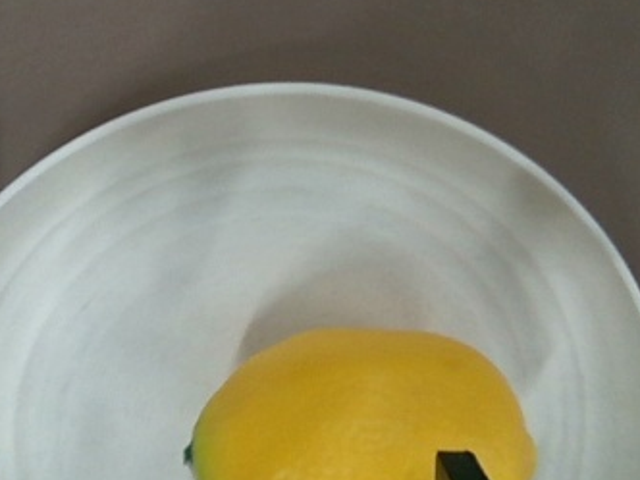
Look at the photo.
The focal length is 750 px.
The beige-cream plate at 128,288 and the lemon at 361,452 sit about 0.084 metres from each other.
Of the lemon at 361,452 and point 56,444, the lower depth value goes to the lemon at 361,452.
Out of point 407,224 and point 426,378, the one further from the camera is point 407,224.
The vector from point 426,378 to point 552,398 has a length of 0.075 metres.
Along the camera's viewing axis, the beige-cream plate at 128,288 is 0.213 metres out.
